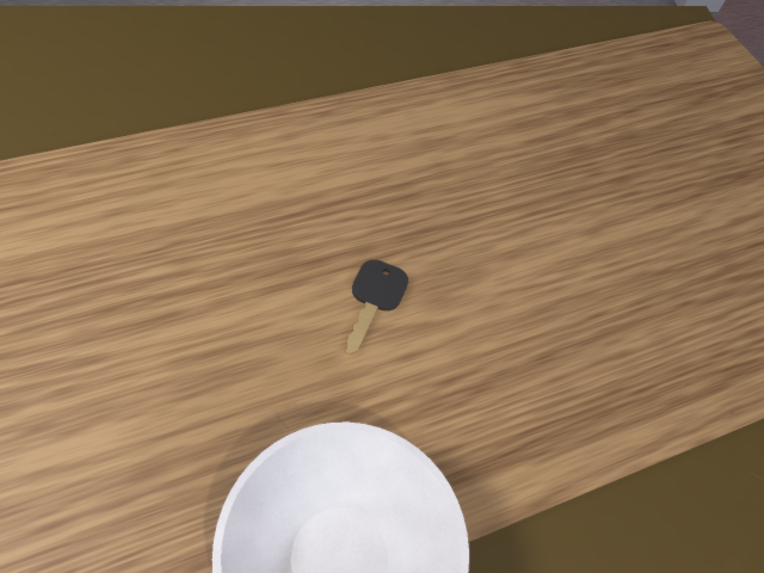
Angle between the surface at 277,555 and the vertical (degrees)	40
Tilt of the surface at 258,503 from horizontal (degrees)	52
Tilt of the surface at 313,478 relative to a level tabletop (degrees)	51
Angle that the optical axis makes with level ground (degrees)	59
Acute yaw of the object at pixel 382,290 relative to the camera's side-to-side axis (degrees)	68
